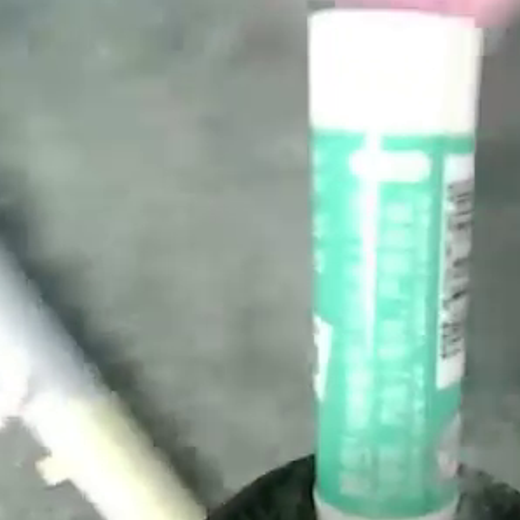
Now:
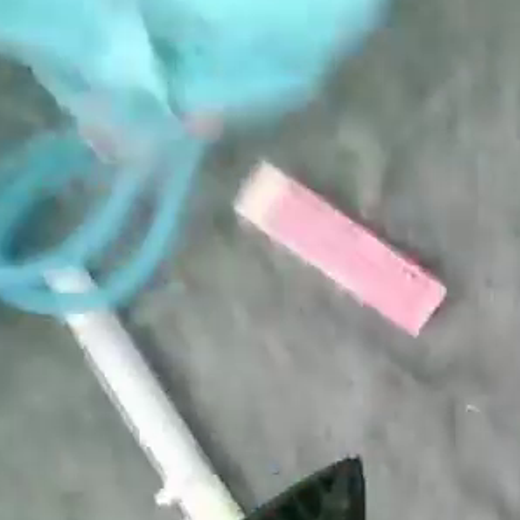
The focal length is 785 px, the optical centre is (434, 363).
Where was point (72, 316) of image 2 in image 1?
out of view
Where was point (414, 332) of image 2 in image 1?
hidden
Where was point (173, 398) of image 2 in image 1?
[4, 246]
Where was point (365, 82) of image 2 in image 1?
out of view
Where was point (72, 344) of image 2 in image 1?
out of view
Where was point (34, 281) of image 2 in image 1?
out of view
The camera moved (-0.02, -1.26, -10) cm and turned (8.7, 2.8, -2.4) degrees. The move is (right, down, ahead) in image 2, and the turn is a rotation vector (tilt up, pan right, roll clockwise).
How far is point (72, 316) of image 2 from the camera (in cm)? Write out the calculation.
In image 1: out of view, so can't triangulate
Depth: about 21.6 cm
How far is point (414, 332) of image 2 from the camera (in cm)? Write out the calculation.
In image 1: hidden, so can't triangulate
Depth: about 22.3 cm
